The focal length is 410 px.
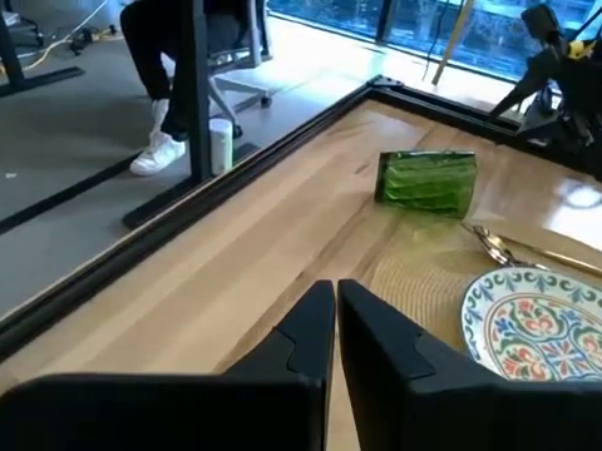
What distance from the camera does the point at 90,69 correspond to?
2.50m

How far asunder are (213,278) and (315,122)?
0.35 metres

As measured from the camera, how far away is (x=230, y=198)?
506 mm

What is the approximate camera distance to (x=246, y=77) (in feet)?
8.39

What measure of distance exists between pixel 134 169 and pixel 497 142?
57.73 inches

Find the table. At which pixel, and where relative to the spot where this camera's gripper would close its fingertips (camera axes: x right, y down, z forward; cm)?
[309, 188], offset (0.1, -6.9, 42.9)

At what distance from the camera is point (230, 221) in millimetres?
476

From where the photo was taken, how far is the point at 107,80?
239.3 cm

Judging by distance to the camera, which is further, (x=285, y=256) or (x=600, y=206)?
(x=600, y=206)

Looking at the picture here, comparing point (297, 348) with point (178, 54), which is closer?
point (297, 348)

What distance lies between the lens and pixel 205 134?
1.52 m

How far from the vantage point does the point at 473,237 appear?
491 mm

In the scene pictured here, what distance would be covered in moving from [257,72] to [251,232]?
2.43m

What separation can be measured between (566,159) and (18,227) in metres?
1.63

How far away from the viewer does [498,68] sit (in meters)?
3.08

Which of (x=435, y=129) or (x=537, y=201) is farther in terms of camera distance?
(x=435, y=129)

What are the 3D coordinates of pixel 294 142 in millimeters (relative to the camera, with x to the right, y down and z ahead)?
(-11, -126, 614)

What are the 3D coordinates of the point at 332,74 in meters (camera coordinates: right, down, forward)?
(0.217, -1.032, 2.779)
